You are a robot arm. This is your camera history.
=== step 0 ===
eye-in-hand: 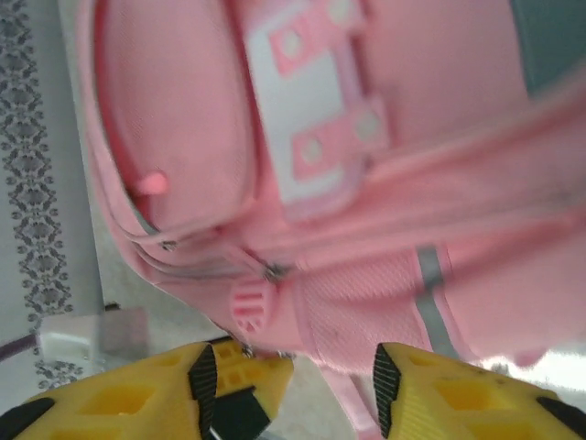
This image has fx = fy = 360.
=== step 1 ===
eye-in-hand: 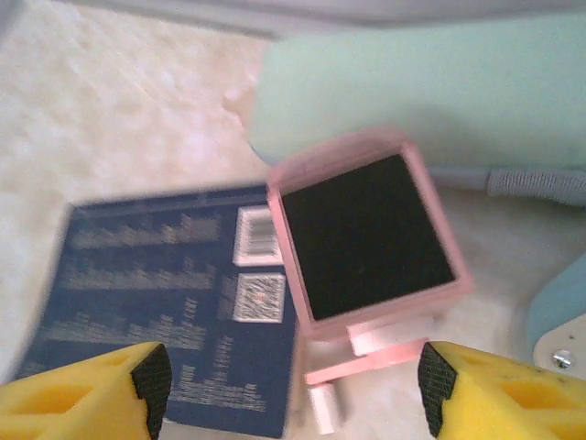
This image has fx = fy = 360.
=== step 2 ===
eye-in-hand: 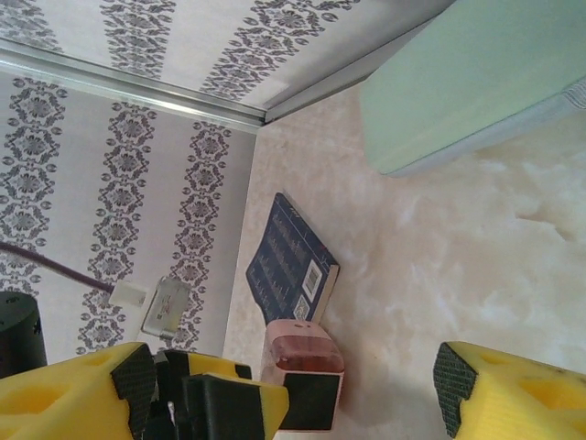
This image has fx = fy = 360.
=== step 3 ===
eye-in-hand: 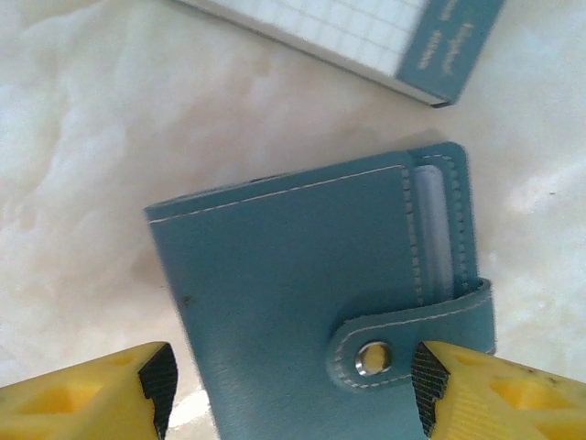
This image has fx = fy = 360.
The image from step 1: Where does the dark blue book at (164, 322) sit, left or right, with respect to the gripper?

left

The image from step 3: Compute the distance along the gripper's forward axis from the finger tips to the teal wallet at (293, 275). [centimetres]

0.5

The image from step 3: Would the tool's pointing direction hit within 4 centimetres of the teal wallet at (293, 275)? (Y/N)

Y

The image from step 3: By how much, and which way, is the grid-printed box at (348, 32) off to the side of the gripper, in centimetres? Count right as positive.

+1.2

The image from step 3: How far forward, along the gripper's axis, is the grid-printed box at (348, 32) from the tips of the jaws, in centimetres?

2.4

